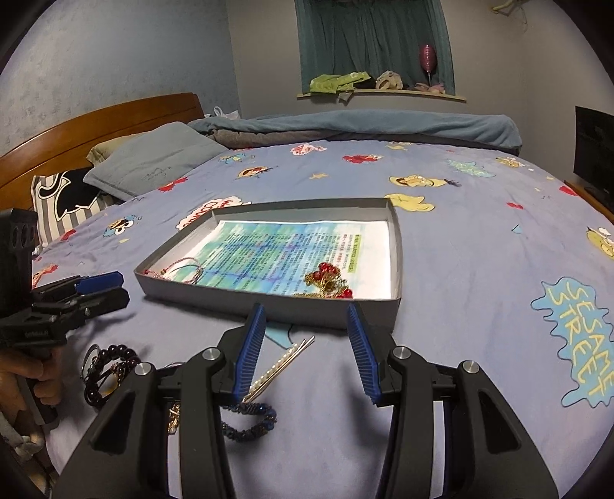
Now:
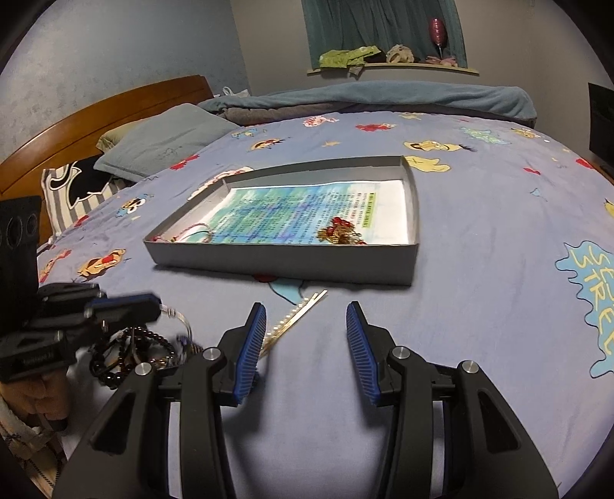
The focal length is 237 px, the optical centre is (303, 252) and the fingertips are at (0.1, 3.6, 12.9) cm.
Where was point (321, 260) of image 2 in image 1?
[308, 307]
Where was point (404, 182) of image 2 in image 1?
[389, 224]
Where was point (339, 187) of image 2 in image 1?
[326, 227]
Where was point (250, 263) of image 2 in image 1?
[241, 305]
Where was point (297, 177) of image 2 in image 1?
[285, 214]
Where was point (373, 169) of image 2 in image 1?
[359, 209]
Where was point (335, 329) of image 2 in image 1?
[323, 373]
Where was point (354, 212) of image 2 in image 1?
[340, 256]
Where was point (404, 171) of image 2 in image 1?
[389, 213]
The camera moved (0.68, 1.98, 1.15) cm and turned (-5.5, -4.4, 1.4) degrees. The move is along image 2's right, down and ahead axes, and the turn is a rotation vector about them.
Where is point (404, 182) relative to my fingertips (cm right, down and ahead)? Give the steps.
Match in image 1: (389, 224)
Lens distortion: too large to triangulate
Estimated depth ≈ 26.0 cm
Right of the camera ≈ 12.2 cm
Down from the camera ≈ -8.4 cm
Offset = (right, down, depth) - fingertips = (12.2, -8.4, 26.0) - (0.1, 3.6, 12.9) = (12.1, -12.0, 13.1) cm
If I closed now, would that point be between the fingertips? no
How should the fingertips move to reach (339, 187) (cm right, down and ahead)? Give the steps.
Match in image 1: (326, 227)
Lens distortion: too large to triangulate
Estimated depth ≈ 30.2 cm
Right of the camera ≈ 4.7 cm
Down from the camera ≈ -8.5 cm
Offset = (right, down, depth) - fingertips = (4.7, -8.5, 30.2) - (0.1, 3.6, 12.9) = (4.6, -12.1, 17.3) cm
If I closed now, would that point be between the fingertips? no
